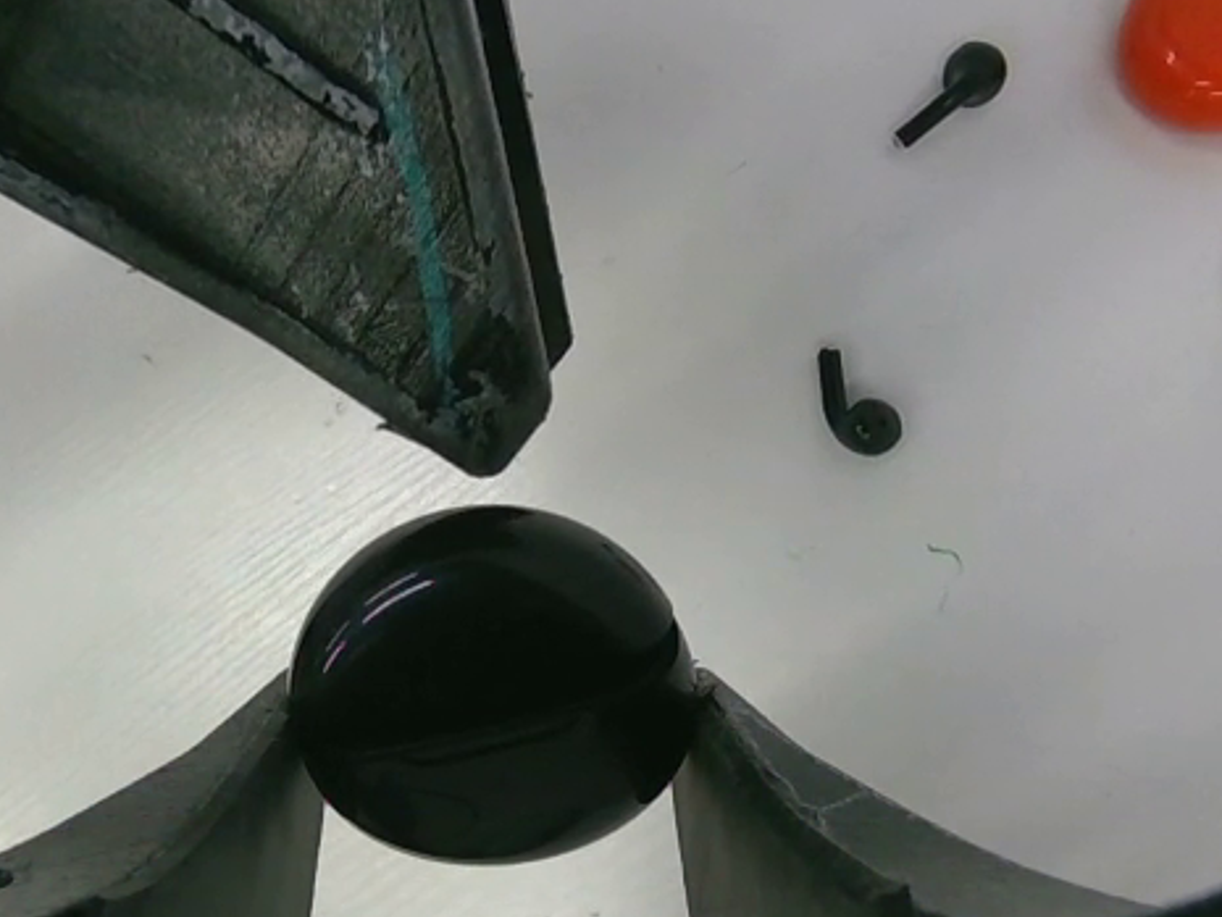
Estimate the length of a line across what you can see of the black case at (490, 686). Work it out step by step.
Physical size ≈ 4.3 cm
Opposite edges: (490, 508), (490, 863)
Apparent size = 863 - 508 = 355 px
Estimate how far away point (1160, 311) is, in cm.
26.5
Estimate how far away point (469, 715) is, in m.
0.114
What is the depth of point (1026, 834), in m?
0.264
